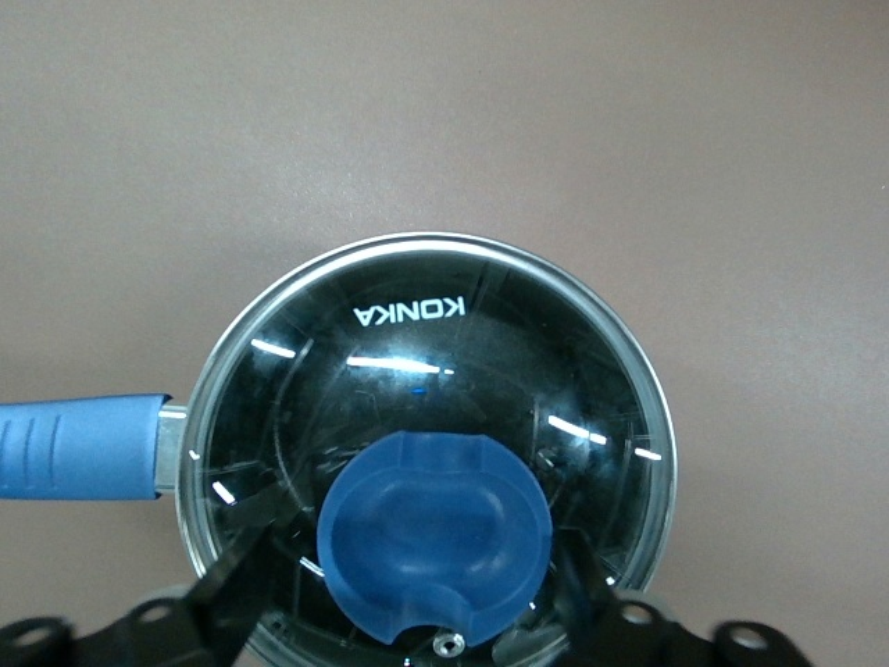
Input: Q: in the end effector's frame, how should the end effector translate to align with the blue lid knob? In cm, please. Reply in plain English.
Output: Shift 0.7 cm to the right and 1.5 cm up.
